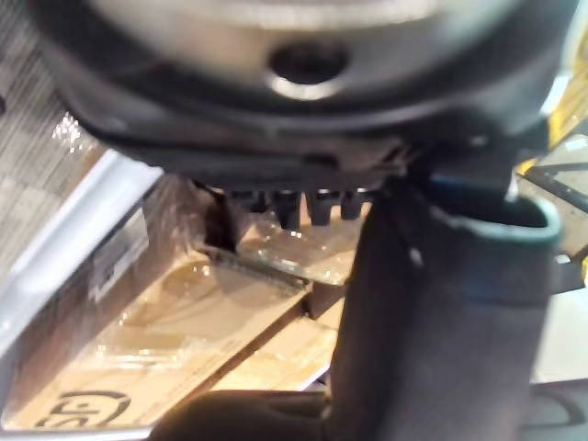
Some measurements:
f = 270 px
**How far is point (262, 399) away from point (509, 242)?
Options: 0.24 m | 0.07 m | 0.45 m | 0.13 m**
0.07 m

**What is the distance between the camera and point (443, 184)?
Options: 0.05 m | 0.10 m**
0.05 m

**Where along the depth axis is point (384, 206), counting from the camera?
Options: 0.01 m | 0.03 m | 0.06 m**
0.06 m

**What's the distance to point (460, 272) from the camera position?
Options: 0.04 m | 0.43 m | 0.09 m | 0.20 m**
0.04 m

**Camera distance of point (509, 242)?
Options: 0.07 m | 0.01 m | 0.02 m | 0.04 m**
0.04 m

**How far is point (262, 399) from where the picture was taken?
Options: 0.07 m | 0.21 m | 0.12 m | 0.04 m**
0.07 m

**Tell me the distance from the viewpoint to point (219, 97).
Options: 0.03 m | 0.05 m**
0.05 m

**Give me the range from the camera to point (317, 165).
Options: 0.06 m | 0.04 m**
0.06 m

